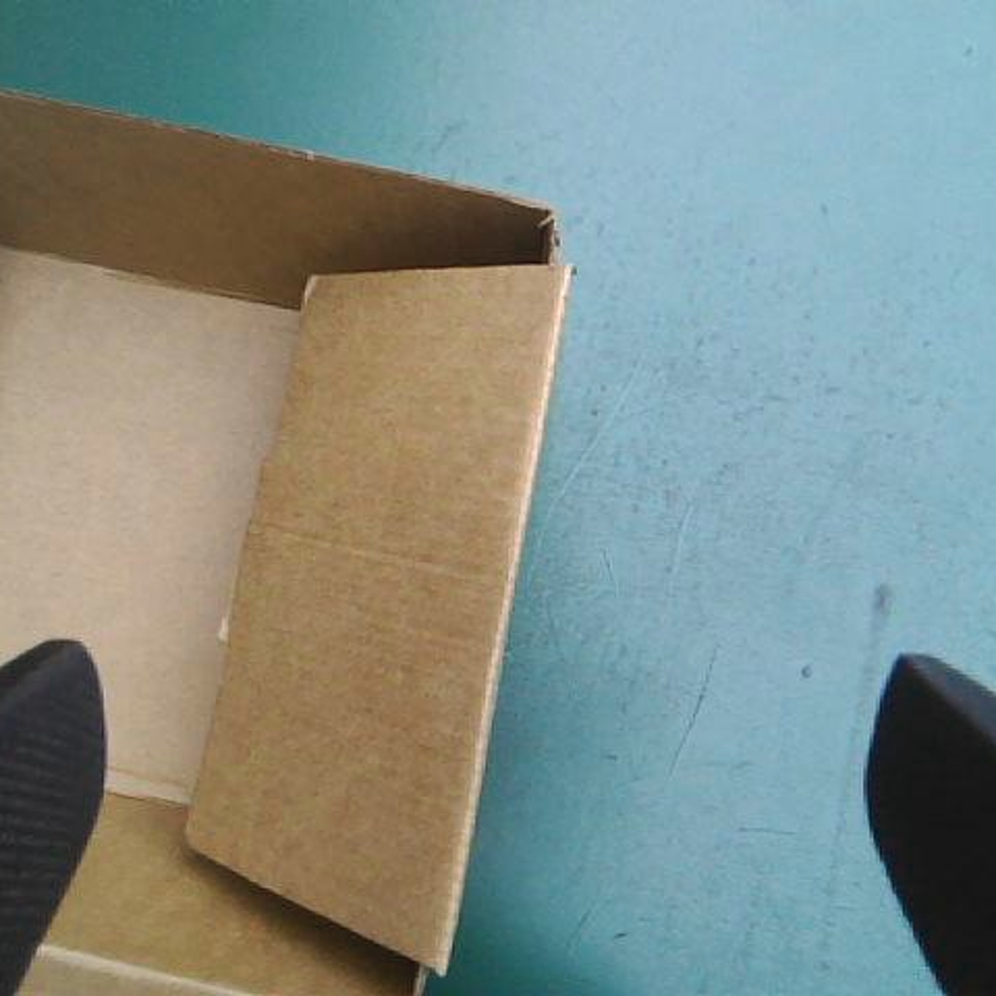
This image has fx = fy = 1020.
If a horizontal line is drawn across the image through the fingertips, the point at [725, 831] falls below it.
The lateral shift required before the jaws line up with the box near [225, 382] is 9.5 cm to the left.
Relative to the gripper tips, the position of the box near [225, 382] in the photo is higher.
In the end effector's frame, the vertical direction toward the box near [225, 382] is down.
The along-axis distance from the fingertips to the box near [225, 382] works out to 25.7 cm.
